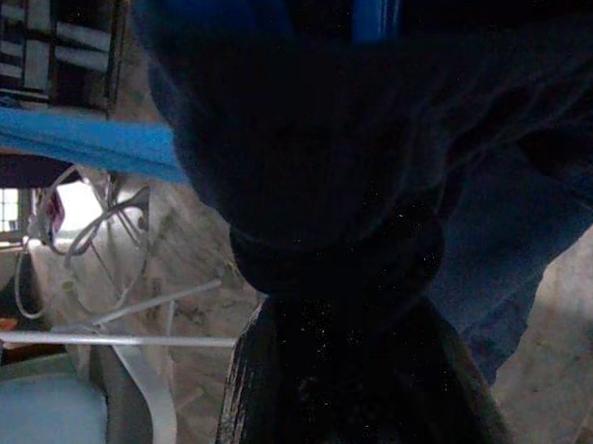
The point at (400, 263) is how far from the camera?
0.065 meters.
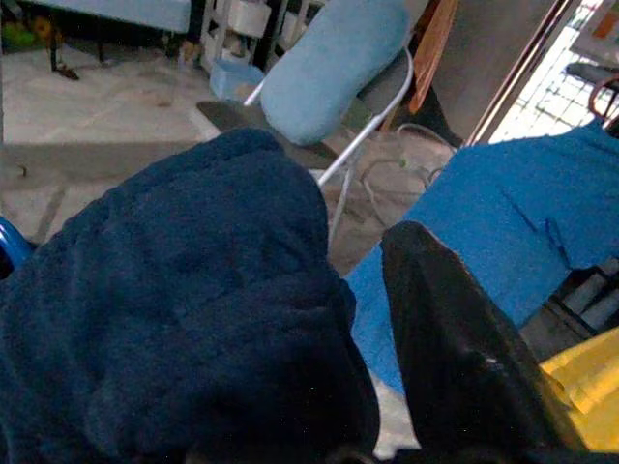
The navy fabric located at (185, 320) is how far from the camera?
0.081 meters.
